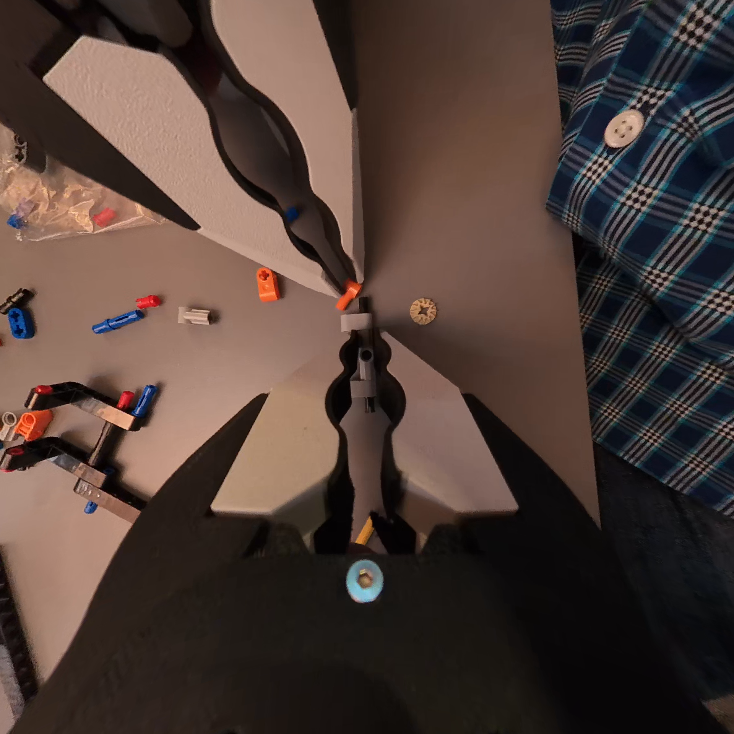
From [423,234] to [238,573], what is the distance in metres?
0.149

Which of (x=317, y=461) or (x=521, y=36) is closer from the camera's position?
(x=317, y=461)

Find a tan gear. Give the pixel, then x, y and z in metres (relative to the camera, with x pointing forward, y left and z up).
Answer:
(423, 310), at (0.152, -0.028, 0.028)

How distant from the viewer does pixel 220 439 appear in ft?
0.261

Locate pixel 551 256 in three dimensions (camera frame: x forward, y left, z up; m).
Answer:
(0.149, -0.089, 0.054)

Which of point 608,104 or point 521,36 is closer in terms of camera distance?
point 608,104

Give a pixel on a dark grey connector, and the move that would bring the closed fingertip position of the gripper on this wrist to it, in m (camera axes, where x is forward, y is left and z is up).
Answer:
[365, 371], offset (-0.004, 0.001, -0.018)

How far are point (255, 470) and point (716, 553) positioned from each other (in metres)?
0.217

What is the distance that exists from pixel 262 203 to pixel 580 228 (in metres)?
0.129

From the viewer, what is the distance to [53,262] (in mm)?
156

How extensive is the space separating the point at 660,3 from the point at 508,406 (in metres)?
0.137

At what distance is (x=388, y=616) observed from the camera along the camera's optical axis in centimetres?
4.5

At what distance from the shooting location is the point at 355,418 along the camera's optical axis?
0.511ft

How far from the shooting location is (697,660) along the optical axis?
158 mm

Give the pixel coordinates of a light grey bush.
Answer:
(355, 322)

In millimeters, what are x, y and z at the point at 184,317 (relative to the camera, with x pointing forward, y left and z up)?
(148, 88, 24)

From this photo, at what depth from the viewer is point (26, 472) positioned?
6.35 inches

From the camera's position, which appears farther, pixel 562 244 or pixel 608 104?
pixel 562 244

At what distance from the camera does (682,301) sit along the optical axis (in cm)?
11.3

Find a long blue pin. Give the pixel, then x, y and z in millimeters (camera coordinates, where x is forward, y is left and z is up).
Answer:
(118, 321), at (152, 123, 23)

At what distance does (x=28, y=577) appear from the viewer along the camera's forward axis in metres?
0.164

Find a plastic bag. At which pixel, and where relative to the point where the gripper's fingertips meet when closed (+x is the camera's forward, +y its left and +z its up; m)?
(59, 202), offset (0.002, 0.153, 0.066)

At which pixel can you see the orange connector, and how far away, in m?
(348,296), 0.147 m
